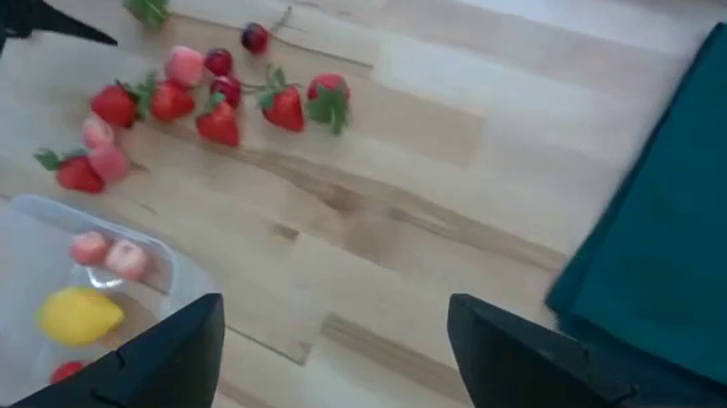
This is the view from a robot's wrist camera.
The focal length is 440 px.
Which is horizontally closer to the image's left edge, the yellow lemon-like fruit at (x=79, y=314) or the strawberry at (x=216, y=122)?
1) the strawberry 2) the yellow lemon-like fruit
2)
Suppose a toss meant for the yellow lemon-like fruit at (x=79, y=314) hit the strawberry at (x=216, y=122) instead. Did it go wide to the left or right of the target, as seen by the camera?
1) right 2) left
1)
